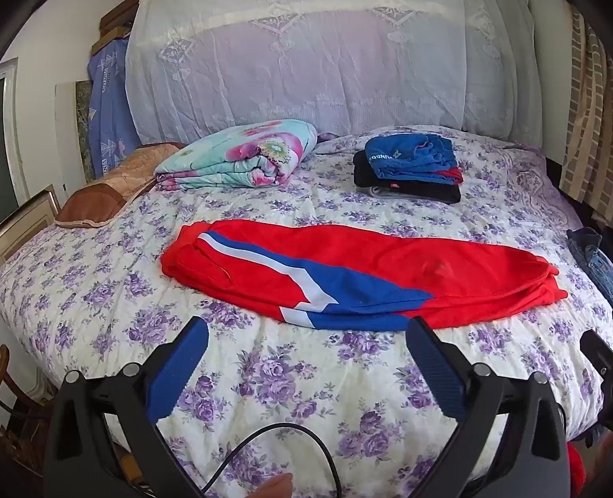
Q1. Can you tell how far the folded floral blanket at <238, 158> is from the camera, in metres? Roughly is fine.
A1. 0.58 metres

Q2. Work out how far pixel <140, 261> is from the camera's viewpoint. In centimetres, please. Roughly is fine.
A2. 33 centimetres

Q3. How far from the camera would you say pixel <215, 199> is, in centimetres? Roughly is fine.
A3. 54 centimetres

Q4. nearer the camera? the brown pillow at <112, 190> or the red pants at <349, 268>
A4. the red pants

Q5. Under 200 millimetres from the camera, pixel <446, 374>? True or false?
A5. true

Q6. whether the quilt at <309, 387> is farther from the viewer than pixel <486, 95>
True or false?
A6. false

